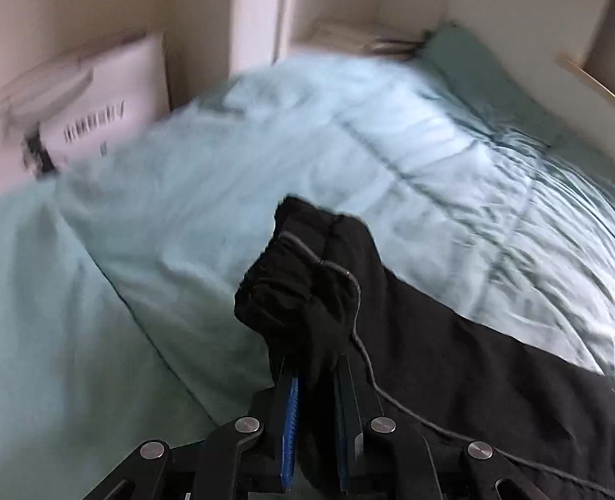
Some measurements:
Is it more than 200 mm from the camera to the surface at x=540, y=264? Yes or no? yes
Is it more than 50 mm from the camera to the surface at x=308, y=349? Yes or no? yes
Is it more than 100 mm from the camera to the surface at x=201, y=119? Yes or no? yes
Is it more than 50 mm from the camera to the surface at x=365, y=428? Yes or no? yes
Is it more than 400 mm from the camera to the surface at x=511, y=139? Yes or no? yes
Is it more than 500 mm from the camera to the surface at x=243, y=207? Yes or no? no
